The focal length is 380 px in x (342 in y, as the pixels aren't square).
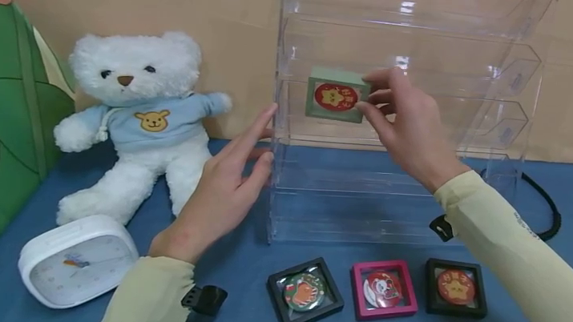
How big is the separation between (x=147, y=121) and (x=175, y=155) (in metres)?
0.064

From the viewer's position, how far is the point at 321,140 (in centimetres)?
63.2

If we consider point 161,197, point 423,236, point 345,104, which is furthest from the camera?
point 161,197

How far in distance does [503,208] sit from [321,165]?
318 millimetres

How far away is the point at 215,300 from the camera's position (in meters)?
0.435

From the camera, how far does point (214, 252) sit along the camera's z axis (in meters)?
0.532

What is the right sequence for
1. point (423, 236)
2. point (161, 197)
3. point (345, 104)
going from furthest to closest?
point (161, 197)
point (423, 236)
point (345, 104)

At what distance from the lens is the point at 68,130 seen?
0.550 meters

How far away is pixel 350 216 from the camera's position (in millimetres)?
561

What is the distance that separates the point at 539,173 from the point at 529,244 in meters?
0.390

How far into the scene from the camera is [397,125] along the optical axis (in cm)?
37.6

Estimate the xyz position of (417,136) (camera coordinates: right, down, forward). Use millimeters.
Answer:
(131, -27, 364)

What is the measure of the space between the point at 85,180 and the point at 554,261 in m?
0.617

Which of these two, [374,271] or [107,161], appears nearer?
[374,271]

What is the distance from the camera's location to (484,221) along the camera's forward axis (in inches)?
12.85

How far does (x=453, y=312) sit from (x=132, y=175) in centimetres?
45.7

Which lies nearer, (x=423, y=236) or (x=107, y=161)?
(x=423, y=236)

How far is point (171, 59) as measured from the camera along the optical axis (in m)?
0.529

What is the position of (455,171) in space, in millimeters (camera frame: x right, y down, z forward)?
(171, 13, 364)

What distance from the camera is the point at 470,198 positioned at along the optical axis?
1.118 ft

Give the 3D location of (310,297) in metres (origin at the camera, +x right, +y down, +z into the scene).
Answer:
(0.030, 0.177, 0.468)

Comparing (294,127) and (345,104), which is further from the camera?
(294,127)

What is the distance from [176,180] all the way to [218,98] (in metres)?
0.139
